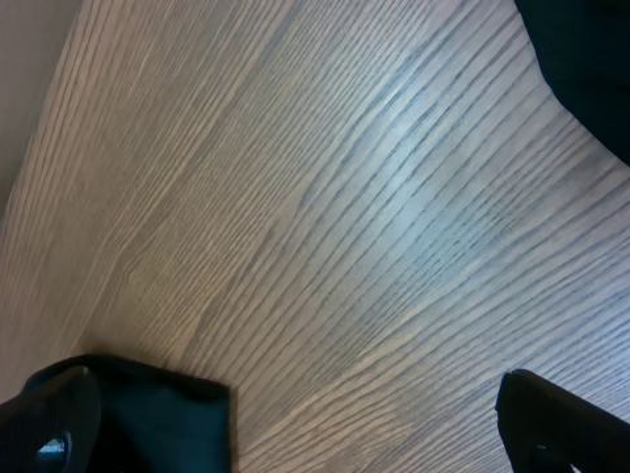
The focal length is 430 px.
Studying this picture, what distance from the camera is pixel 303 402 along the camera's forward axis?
0.372 meters

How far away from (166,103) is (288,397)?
0.894 feet

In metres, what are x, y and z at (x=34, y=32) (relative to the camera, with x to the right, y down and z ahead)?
(-0.243, -0.177, 0.355)

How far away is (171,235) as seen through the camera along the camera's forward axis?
379 mm

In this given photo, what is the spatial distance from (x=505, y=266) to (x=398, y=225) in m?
0.073

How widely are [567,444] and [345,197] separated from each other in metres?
0.243

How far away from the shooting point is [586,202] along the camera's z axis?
0.830 feet

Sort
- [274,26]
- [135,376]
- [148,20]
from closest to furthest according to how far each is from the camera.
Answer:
[274,26] < [148,20] < [135,376]

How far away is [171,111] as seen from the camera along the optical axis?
1.131ft

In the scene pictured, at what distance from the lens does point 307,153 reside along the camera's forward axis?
310 mm

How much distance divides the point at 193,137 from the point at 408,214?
0.182m

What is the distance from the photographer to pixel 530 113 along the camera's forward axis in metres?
0.252

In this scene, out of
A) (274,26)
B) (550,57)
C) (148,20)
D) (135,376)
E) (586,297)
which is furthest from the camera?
(135,376)

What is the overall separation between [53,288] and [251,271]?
26.6cm

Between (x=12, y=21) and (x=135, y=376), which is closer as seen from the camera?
(x=12, y=21)

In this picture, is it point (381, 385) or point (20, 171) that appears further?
point (20, 171)

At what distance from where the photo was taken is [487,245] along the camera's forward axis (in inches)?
11.02

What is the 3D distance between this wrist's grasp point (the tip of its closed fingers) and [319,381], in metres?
0.278

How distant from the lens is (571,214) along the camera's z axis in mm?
258

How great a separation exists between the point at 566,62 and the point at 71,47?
384mm

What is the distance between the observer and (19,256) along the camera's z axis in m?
0.474

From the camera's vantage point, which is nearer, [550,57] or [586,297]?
[550,57]

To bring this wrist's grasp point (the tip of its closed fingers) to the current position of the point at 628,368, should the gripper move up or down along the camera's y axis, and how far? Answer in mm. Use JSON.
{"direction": "down", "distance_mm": 47}

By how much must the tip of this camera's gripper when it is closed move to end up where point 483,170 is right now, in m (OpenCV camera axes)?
(0.109, -0.076, 0.174)

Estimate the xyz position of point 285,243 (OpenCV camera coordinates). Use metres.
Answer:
(-0.024, 0.006, 0.336)

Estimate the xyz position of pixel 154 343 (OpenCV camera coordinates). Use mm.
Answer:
(-163, 108, 424)

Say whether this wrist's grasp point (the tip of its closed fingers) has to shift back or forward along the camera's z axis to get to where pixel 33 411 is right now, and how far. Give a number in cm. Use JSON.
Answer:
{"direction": "back", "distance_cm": 2.5}
